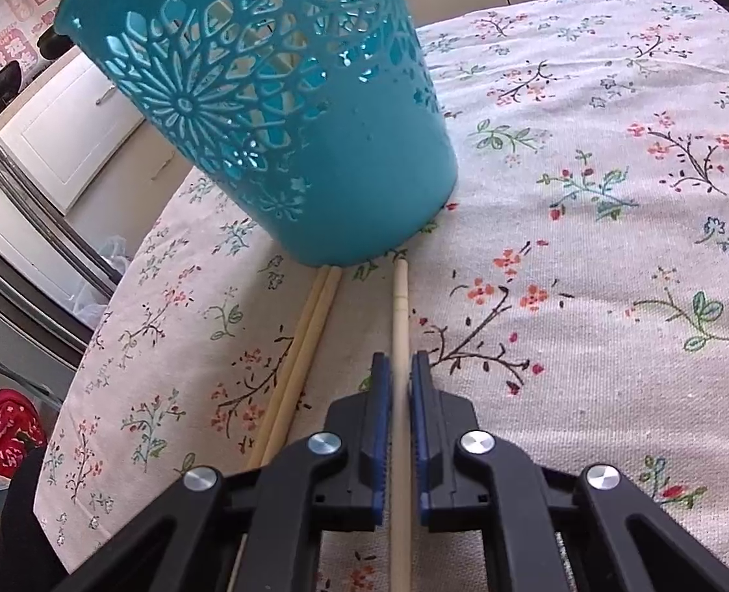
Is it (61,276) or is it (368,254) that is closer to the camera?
(368,254)

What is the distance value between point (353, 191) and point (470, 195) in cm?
5.6

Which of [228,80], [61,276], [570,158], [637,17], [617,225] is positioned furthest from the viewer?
[61,276]

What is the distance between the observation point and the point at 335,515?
7.0cm

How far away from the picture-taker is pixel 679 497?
67 millimetres

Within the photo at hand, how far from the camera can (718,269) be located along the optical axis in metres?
0.092

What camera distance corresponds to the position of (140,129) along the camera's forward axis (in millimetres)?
1096

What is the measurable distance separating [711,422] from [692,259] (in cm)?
5.7

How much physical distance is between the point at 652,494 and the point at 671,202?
105 millimetres

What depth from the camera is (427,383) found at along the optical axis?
0.344 ft

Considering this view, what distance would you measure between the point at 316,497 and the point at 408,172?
0.402 feet

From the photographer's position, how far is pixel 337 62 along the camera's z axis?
110 mm

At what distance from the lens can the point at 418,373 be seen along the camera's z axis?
0.362ft

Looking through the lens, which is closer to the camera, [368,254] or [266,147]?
[266,147]

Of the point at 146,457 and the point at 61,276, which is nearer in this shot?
the point at 146,457

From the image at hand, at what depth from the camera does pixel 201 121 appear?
11.5 centimetres

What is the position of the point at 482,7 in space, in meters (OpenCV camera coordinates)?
(0.300, -0.772, 0.829)

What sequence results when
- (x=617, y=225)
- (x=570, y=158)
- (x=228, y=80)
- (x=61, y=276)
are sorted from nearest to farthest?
1. (x=228, y=80)
2. (x=617, y=225)
3. (x=570, y=158)
4. (x=61, y=276)

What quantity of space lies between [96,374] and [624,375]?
0.996ft

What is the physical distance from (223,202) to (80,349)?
38.6 cm

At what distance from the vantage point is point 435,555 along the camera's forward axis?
3.64 inches

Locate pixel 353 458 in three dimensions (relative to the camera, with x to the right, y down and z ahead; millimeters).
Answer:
(-3, 35, 82)

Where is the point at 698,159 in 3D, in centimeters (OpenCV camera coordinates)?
(13.8, -5.5, 11.5)
